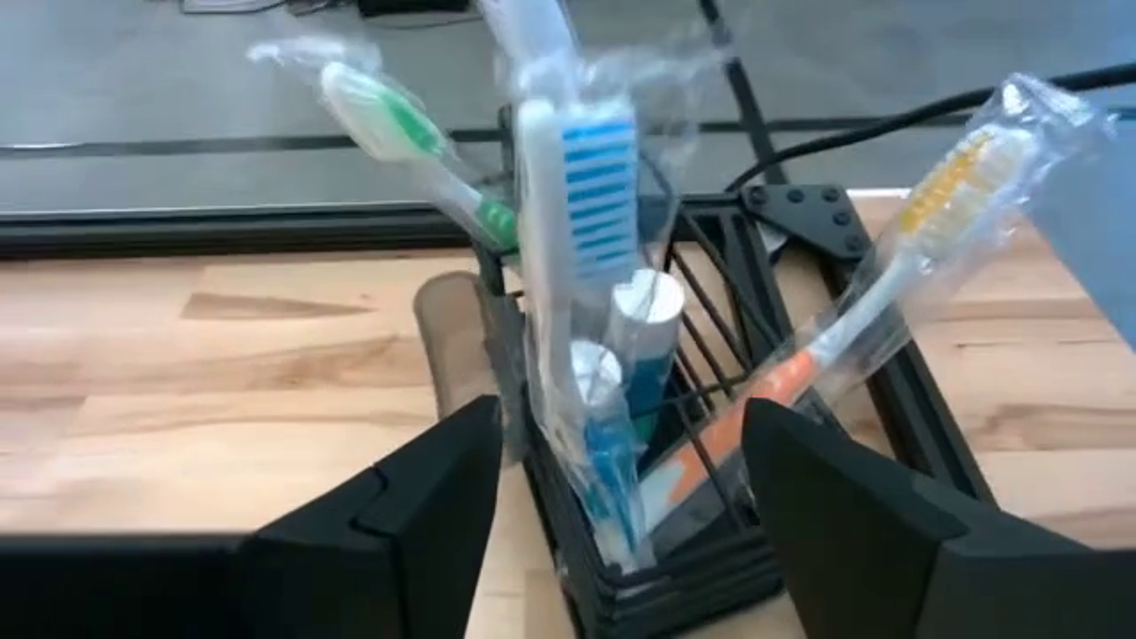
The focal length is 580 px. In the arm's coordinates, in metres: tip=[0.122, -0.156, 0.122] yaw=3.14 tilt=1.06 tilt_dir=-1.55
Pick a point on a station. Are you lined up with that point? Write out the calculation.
Station: pixel (684, 531)
Where the gripper would land if lowered vertically: (615, 546)
Error right in the image ≈ 0.019 m
Error up in the image ≈ 0.004 m
Image right, in the arm's axes = (cos(yaw), sin(yaw)) = (cos(3.14), sin(3.14)) = (-1.000, 0.002)
Image up, in the arm's axes = (-sin(yaw), cos(yaw)) = (-0.002, -1.000)
Move = error right × image right + error up × image up = 0.019 × (-1.000, 0.002) + 0.004 × (-0.002, -1.000) = (-0.019, -0.004) m
Goal = tip + move = (0.122, -0.156) + (-0.019, -0.004) = (0.103, -0.160) m
Length of the move = √((-0.019)² + (-0.004)²) = 0.019 m
Lined up (within 0.02 m)? 0.019 < 0.02, so yes
